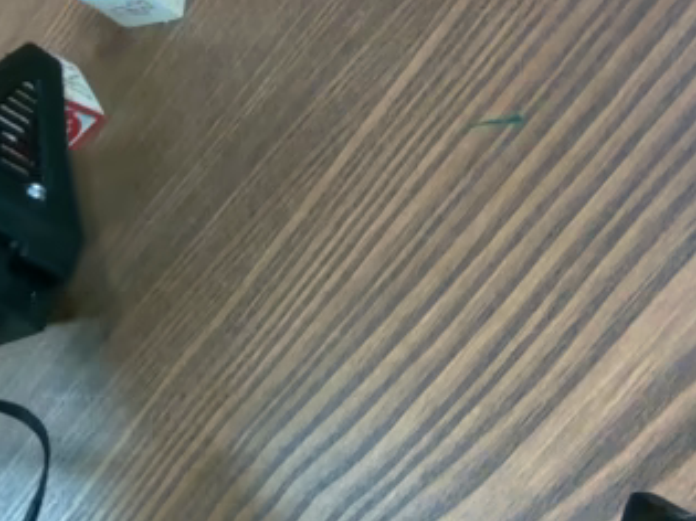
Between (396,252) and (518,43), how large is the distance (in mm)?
76

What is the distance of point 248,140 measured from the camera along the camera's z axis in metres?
0.264

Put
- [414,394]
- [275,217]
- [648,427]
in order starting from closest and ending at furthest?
1. [648,427]
2. [414,394]
3. [275,217]

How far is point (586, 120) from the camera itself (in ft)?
0.732

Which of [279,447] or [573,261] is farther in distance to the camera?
[279,447]

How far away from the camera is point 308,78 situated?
10.15 inches

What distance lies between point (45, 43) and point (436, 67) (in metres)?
0.179

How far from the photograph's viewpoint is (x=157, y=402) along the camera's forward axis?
268mm

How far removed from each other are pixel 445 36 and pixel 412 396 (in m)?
0.118

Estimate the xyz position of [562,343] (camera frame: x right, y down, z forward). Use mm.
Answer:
(63, 24, 220)

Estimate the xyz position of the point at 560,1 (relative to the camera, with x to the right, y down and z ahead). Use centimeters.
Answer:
(6.5, -8.0, 22.9)

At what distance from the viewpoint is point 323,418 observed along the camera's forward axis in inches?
9.58

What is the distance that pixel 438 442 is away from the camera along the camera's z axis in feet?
0.752

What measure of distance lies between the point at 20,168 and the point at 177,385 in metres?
0.098

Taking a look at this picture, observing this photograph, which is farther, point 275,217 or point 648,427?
point 275,217

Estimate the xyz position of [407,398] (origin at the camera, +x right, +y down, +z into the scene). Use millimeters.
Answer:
(19, 44, 234)

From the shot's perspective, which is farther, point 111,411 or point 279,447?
point 111,411

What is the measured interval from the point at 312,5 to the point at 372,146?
0.059 m

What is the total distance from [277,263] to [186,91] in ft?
0.264

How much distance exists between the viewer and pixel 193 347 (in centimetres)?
26.4

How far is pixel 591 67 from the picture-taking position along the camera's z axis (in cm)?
22.4

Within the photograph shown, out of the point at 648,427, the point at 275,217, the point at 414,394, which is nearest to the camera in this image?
the point at 648,427

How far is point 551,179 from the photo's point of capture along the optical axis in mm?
225
